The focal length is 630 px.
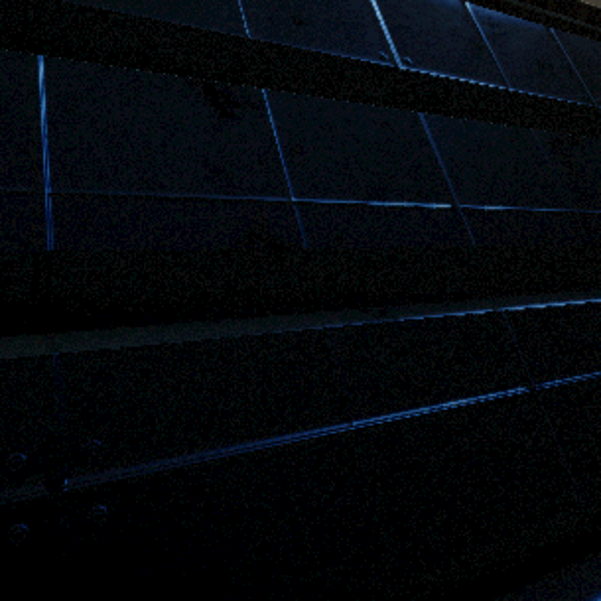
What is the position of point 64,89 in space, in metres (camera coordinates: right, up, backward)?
(-0.71, 0.65, -1.92)

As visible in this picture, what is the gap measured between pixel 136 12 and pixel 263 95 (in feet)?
1.72

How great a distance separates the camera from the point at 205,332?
1.82m

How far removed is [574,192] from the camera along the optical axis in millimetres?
2916

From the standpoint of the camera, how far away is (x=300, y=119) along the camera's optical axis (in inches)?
90.7

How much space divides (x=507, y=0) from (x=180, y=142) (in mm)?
4087

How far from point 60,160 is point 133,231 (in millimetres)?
286

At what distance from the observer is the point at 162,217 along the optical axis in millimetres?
1877

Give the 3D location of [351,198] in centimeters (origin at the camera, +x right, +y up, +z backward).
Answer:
(18, 38, -224)

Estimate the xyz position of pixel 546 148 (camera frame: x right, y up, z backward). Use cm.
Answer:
(124, 77, -299)

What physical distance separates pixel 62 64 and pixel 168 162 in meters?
0.45

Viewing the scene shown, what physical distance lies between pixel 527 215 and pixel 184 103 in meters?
1.52

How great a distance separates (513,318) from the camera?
7.65 ft

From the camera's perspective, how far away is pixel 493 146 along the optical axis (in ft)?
9.14

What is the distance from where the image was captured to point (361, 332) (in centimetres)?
201

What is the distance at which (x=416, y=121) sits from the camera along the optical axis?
2.61m

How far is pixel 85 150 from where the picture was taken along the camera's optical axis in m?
1.86
